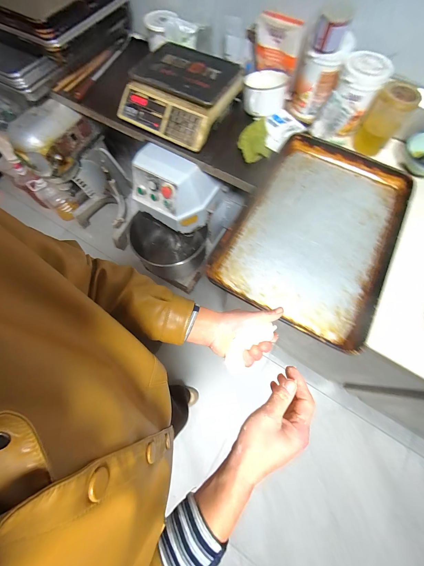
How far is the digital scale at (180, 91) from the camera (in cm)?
78.5
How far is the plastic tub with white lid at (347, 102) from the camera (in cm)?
70.0
